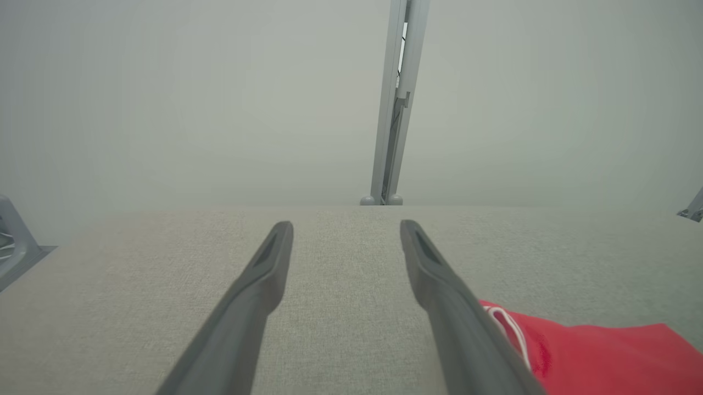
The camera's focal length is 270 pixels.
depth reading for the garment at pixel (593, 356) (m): 0.169
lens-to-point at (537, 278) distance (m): 0.282
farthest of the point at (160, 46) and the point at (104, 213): point at (104, 213)
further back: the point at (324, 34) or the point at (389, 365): point at (324, 34)
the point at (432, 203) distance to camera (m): 0.757
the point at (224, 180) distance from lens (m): 0.681
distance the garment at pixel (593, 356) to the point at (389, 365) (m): 0.136
